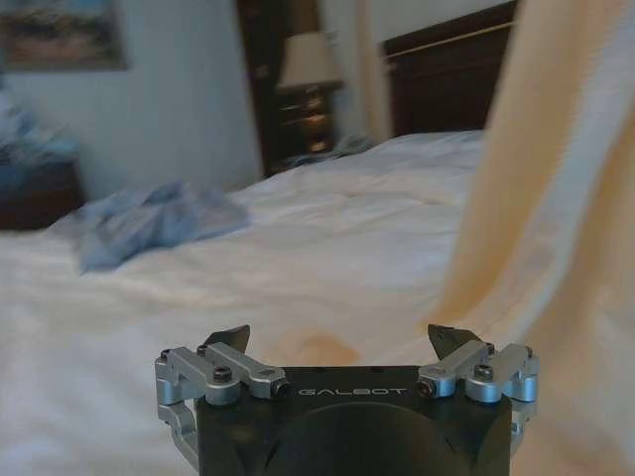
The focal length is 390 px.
<question>What's the depth of the spot at pixel x=147, y=353 in this frame?
(a) 0.4 m
(b) 1.7 m
(c) 0.9 m</question>
<answer>a</answer>
<question>What's the depth of the spot at pixel x=463, y=172 in this frame?
(a) 2.0 m
(b) 1.0 m
(c) 0.5 m</question>
<answer>b</answer>
<question>What's the depth of the spot at pixel x=467, y=29 in this frame?
(a) 1.2 m
(b) 1.8 m</question>
<answer>b</answer>
<question>What's the depth of the spot at pixel x=221, y=84 in this frame?
(a) 3.4 m
(b) 5.0 m</question>
<answer>a</answer>
<question>What's the depth of the spot at pixel x=193, y=272 in this frame?
(a) 0.2 m
(b) 0.3 m
(c) 0.7 m
(d) 0.1 m</question>
<answer>c</answer>
<question>What's the depth of the spot at pixel x=334, y=125 in this frame?
(a) 1.3 m
(b) 2.7 m
(c) 0.6 m
(d) 0.3 m</question>
<answer>b</answer>
<question>Depth estimate for the spot at pixel x=248, y=57, please.
(a) 3.4 m
(b) 5.5 m</question>
<answer>a</answer>
<question>What's the length of the vector from the spot at pixel x=463, y=172 to the spot at pixel x=193, y=272?
(a) 0.7 m
(b) 0.3 m
(c) 0.2 m
(d) 0.1 m</question>
<answer>a</answer>
